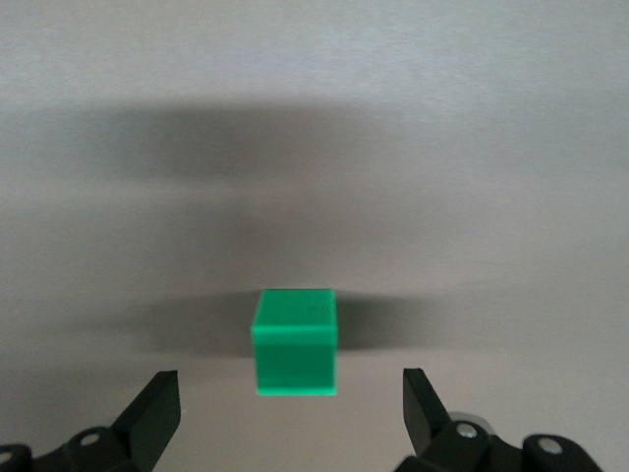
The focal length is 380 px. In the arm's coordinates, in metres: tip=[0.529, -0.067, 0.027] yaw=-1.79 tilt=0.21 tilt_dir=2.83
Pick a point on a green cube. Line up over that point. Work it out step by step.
Green cube: at (293, 328)
Going straight down, the gripper lands at: (291, 376)
Gap right in the image ≈ 0.002 m
Gap up in the image ≈ 0.024 m
Image right, in the arm's axes = (cos(yaw), sin(yaw)) = (cos(-1.79), sin(-1.79)) = (-0.217, -0.976)
Image up, in the arm's axes = (-sin(yaw), cos(yaw)) = (0.976, -0.217)
Move = gap right × image right + gap up × image up = 0.002 × (-0.217, -0.976) + 0.024 × (0.976, -0.217) = (0.023, -0.007) m
Goal = tip + move = (0.529, -0.067) + (0.023, -0.007) = (0.552, -0.074) m
Length of the move = √(0.023² + (-0.007)²) = 0.024 m
Already lined up (within 0.02 m)? 0.024 ≥ 0.02, so no
